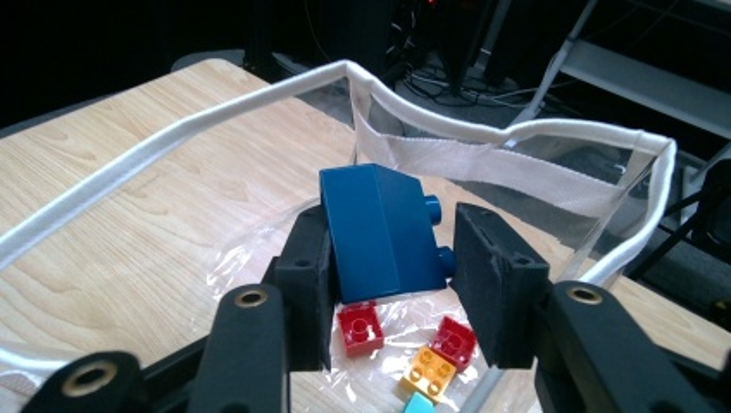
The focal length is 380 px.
1. Which is nearest the camera out of the dark blue brick at <380, 229> and pixel <174, 133>?
[A] the dark blue brick at <380, 229> [B] pixel <174, 133>
A
2. Not the pixel distance, the real one: how far is the dark blue brick at <380, 229> from pixel <623, 59>?
[A] 1.91 metres [B] 19.70 metres [C] 9.04 metres [D] 4.15 metres
A
3. What's the range from the camera to pixel <623, 59>?
[A] 1.54 metres [B] 0.50 metres [C] 0.29 metres [D] 0.88 metres
A
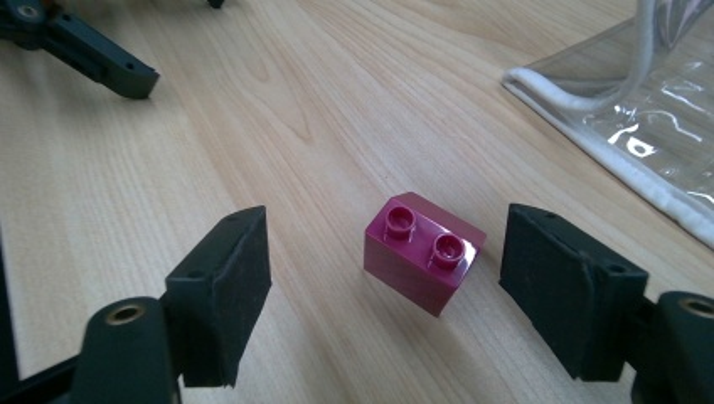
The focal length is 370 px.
4. Which is nearest the camera out of the magenta two-stud plastic brick at <425, 249> and pixel <169, 312>?
[A] pixel <169, 312> [B] the magenta two-stud plastic brick at <425, 249>
A
5. Not the pixel distance, the real one: how far is pixel <202, 226> from the magenta two-stud plastic brick at <425, 249>?
[A] 0.09 metres [B] 0.18 metres
A
6. What's the range from the camera to pixel <418, 251>?
[A] 0.05 metres [B] 0.22 metres [C] 0.11 metres
C
